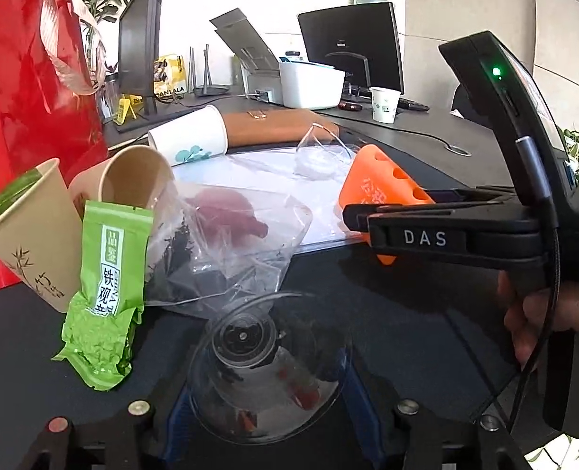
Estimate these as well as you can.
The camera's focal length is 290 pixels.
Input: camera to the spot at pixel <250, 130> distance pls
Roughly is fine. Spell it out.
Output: forty-one centimetres
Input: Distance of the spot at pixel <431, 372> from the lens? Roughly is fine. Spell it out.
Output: thirteen centimetres
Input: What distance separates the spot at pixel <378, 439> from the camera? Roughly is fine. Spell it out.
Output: six centimetres
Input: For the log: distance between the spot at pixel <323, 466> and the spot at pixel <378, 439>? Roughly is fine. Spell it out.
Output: five centimetres
